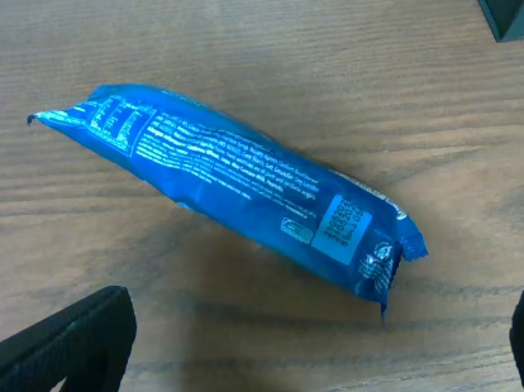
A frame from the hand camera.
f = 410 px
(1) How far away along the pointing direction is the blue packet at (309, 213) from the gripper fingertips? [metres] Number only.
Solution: 0.070
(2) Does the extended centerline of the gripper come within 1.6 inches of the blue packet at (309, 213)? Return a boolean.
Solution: True
